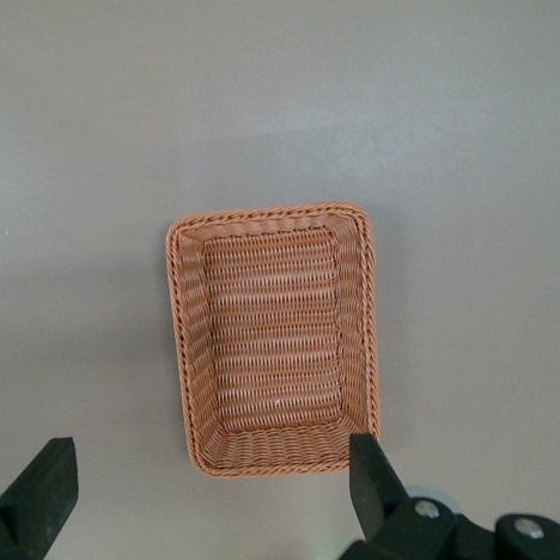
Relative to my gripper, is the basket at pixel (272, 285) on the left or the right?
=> right
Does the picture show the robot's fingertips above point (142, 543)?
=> yes
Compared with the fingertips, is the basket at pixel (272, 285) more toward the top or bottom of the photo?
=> top
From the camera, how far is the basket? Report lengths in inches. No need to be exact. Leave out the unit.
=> 24
